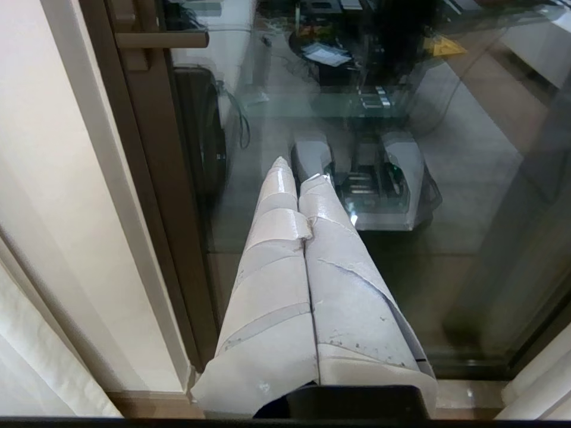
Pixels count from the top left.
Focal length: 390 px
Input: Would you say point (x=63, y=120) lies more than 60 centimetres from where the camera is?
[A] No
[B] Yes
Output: [A] No
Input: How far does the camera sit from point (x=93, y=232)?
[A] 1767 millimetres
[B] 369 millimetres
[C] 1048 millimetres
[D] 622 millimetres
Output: [D] 622 millimetres
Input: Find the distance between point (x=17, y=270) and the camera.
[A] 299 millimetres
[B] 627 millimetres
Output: [B] 627 millimetres
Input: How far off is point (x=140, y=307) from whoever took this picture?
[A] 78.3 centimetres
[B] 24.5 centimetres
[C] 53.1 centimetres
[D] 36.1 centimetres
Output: [A] 78.3 centimetres
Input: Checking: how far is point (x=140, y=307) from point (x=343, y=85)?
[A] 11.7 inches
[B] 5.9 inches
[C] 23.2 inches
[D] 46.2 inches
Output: [C] 23.2 inches
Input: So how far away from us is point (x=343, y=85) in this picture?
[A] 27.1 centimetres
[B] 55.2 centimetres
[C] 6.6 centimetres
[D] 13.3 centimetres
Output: [B] 55.2 centimetres
